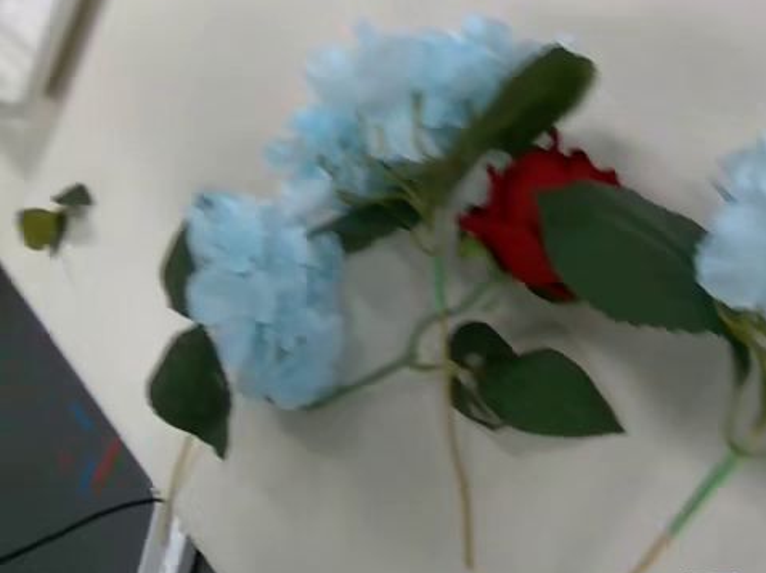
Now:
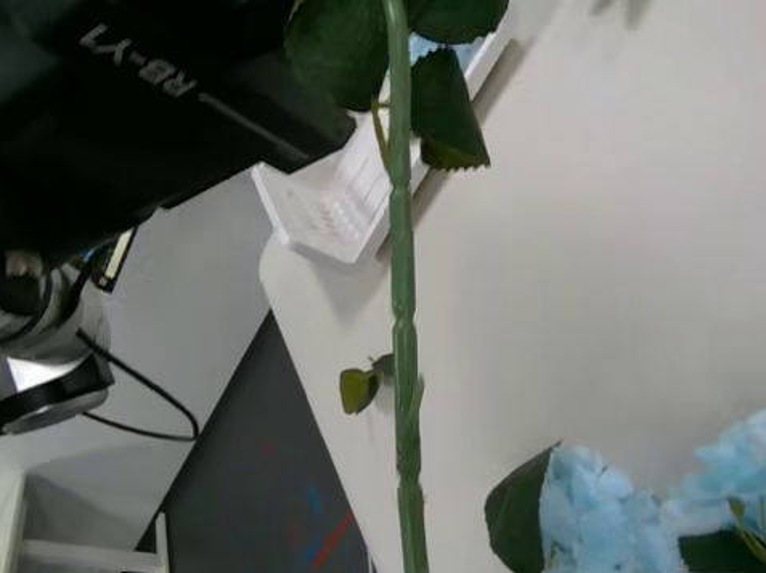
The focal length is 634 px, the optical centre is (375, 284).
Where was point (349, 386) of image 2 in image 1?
[32, 225]
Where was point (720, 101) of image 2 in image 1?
out of view
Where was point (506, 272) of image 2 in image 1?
[166, 70]
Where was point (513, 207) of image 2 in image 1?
[166, 8]
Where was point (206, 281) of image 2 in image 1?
out of view
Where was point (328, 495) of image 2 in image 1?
[95, 414]
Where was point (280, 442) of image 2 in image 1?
[32, 378]
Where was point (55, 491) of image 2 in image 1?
out of view
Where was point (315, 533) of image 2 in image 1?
[89, 456]
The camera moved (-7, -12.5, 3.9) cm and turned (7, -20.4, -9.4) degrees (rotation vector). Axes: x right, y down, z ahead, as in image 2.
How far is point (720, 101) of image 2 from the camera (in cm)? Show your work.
Same point in image 1: out of view, so can't triangulate
Depth by eye: about 46.8 cm
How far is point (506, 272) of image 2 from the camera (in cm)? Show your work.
Same point in image 1: (166, 70)
Lens distortion: small
Corrected for the turn = (166, 70) rotated by (-7, 20.4, 9.4) degrees = (429, 150)
Disparity in y = 150 - 272 = -122 px
Pixels from centre = 150 - 284 = -134 px
Depth = (focal length * move down - pixels from centre * move ahead) / disparity = (634 * (-12.5) - (-134) * 3.9) / (-122) = (-7925 - (-522.6)) / (-122) = -7402.4 / (-122) = 60.7 cm
